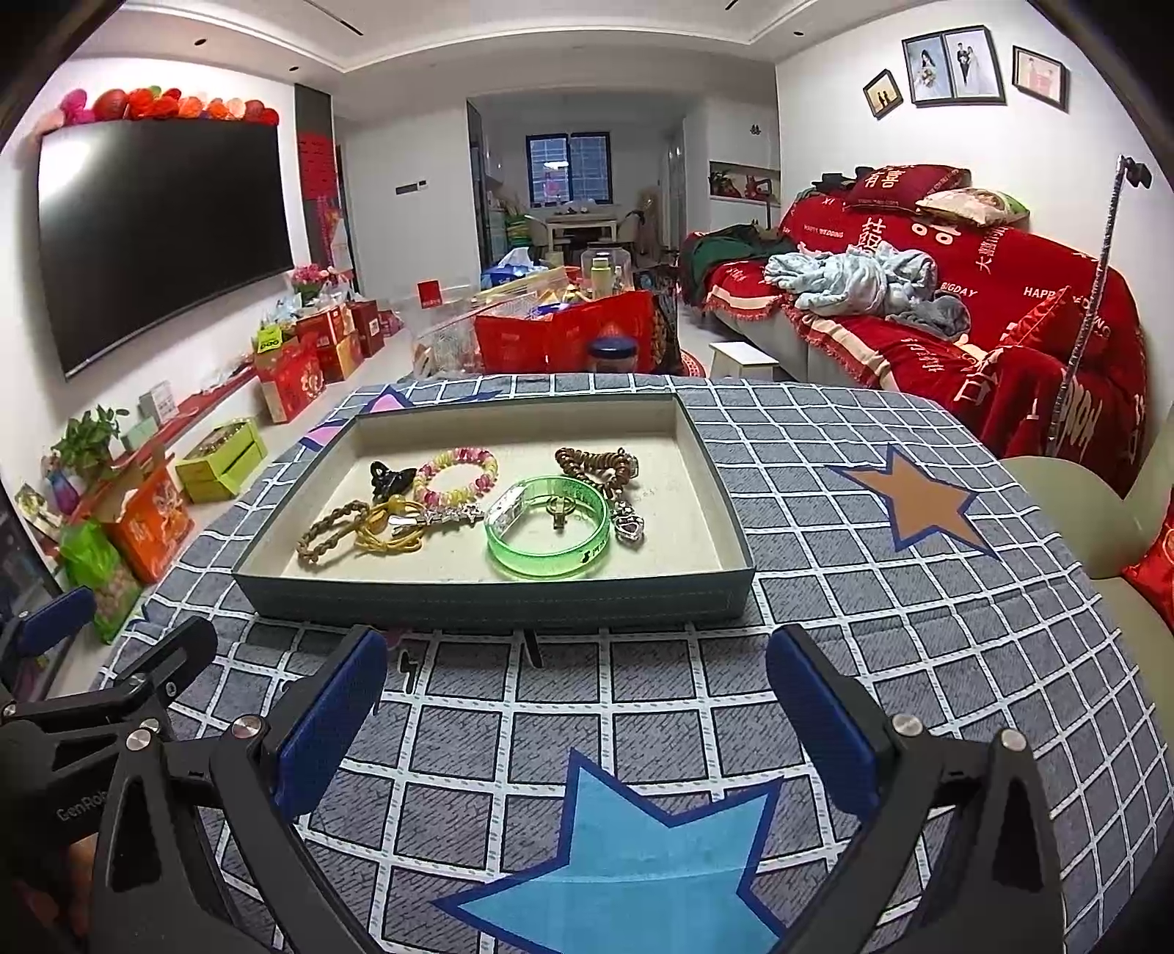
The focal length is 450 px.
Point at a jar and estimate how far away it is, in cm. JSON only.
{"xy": [609, 356], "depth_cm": 75.7}
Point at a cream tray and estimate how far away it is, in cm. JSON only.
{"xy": [687, 492], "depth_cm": 30.6}
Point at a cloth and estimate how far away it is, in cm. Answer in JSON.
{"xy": [886, 279], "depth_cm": 113.7}
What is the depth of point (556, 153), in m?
4.475
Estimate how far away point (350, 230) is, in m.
3.674
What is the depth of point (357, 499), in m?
0.321
